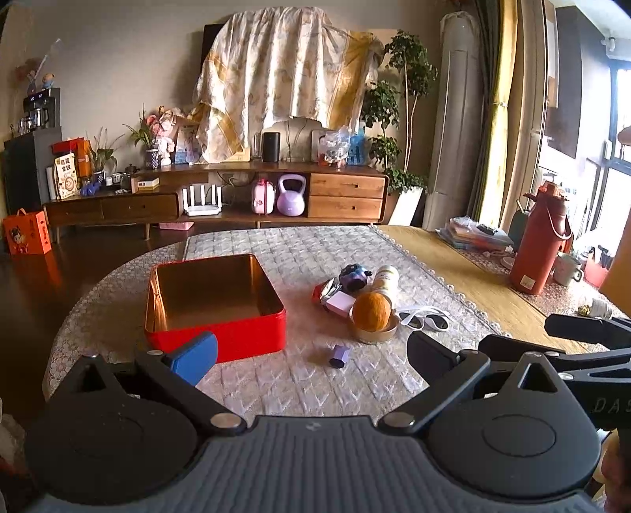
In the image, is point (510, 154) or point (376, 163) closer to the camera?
point (510, 154)

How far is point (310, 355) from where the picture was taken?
38.4cm

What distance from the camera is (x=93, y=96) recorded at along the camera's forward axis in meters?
1.511

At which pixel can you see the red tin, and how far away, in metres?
[215,304], 0.482 metres

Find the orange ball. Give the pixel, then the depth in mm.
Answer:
[372,311], 379 mm

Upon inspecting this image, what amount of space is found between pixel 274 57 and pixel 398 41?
821mm

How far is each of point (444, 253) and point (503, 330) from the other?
0.323 metres

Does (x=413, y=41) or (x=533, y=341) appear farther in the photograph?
(x=413, y=41)

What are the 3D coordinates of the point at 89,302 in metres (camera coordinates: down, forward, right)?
(0.073, 0.431, -0.415)

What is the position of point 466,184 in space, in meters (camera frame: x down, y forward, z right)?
(-0.550, 1.820, 1.078)

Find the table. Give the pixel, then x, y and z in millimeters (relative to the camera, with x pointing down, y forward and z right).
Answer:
(275, 245), at (-42, 697, -87)

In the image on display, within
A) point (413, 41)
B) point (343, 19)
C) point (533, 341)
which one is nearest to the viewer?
point (533, 341)

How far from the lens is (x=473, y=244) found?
78.0cm

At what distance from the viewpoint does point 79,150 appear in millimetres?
1591

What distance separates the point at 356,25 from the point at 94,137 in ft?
6.944

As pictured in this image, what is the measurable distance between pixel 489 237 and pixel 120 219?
2.045m

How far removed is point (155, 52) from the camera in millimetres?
1484

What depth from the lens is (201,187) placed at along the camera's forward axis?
185.8 cm

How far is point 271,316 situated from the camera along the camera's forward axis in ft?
1.160

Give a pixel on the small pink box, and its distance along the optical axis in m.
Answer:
(340, 302), 0.464 m

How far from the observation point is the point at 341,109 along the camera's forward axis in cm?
182.6
